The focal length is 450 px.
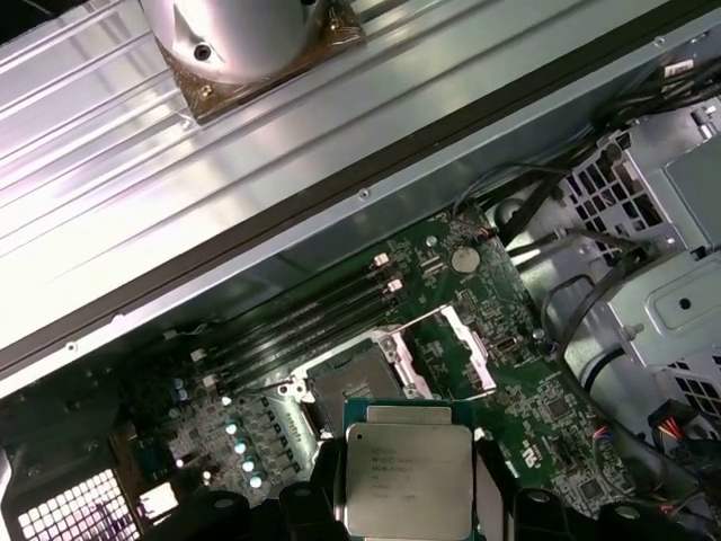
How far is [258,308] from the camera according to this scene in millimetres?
329

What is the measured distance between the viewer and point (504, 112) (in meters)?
0.18

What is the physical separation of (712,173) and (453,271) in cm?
15.8

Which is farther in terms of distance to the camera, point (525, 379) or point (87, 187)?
point (87, 187)

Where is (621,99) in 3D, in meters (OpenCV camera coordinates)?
(0.151, -0.103, 0.254)

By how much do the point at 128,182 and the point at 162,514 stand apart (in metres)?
0.26

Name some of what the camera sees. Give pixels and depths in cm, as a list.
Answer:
- cpu cover (473,348): 26.8 cm
- chip (408,478): 14.2 cm

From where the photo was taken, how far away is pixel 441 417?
14.9 centimetres

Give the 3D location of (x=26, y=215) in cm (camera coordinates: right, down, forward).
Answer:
(-28.5, -5.4, 37.9)

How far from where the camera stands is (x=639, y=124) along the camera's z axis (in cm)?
24.8

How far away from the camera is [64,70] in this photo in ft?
1.28

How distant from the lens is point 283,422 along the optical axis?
1.059ft

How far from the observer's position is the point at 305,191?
18.3 centimetres

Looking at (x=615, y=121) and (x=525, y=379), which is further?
(x=525, y=379)

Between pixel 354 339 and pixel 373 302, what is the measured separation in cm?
3.0

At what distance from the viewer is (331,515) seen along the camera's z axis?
3.92 inches

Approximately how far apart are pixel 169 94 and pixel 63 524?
0.32 meters
